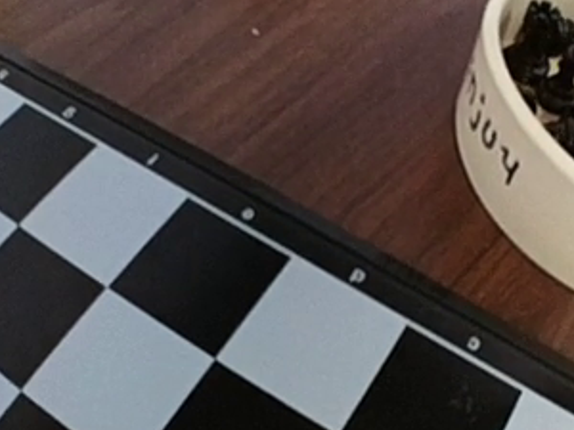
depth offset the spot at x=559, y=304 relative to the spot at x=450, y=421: 3.7 centimetres
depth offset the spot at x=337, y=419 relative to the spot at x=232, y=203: -3.0 centimetres
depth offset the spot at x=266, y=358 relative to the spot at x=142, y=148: -3.3 centimetres
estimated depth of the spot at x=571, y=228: 15.8 centimetres
